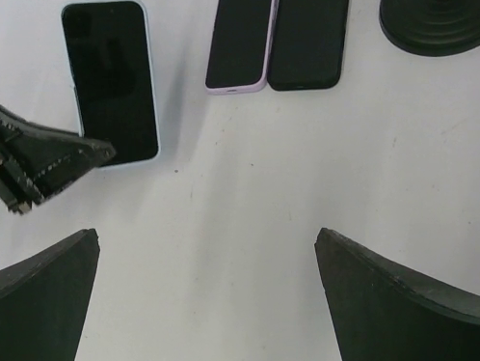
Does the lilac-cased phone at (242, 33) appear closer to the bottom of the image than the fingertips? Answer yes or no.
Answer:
No.
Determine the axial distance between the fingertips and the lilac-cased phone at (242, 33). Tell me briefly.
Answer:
It's 337 mm.
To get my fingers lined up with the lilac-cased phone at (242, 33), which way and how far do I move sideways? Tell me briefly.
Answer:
My estimate is 39 mm right.
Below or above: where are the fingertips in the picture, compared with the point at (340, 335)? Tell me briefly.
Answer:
In the picture, the fingertips are above the point at (340, 335).
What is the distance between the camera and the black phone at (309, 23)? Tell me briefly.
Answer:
400 mm or so.
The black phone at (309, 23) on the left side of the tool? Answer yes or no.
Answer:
no
